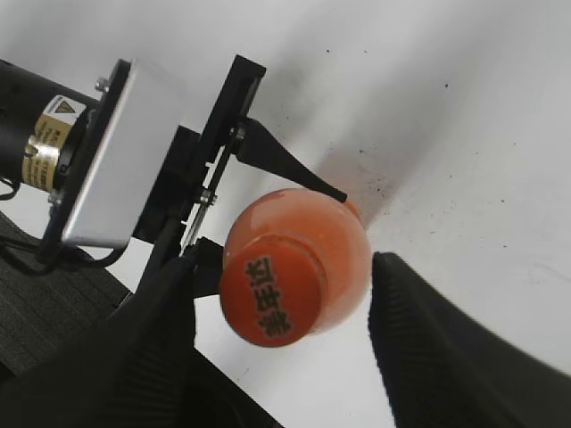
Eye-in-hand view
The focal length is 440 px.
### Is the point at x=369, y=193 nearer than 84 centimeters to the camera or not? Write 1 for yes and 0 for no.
1

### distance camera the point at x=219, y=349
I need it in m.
0.380

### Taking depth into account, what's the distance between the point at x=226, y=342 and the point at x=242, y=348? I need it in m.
0.015

